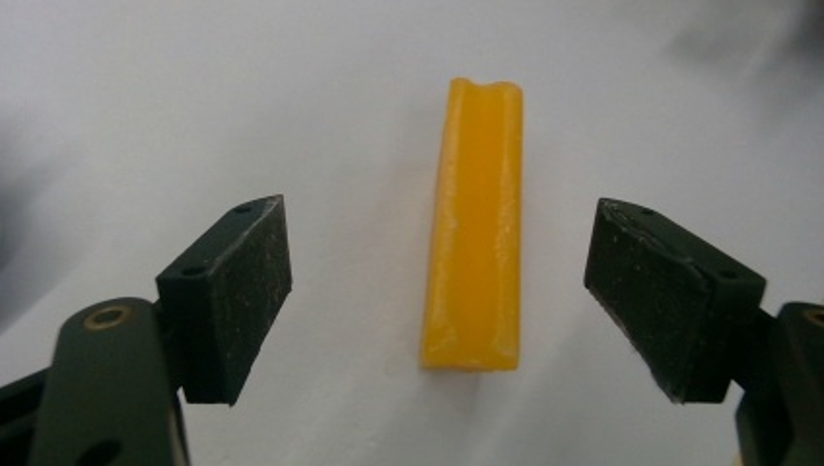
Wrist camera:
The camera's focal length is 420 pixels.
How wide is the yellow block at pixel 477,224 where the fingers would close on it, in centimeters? around 2.9 cm
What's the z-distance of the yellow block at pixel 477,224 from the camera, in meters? around 0.142 m
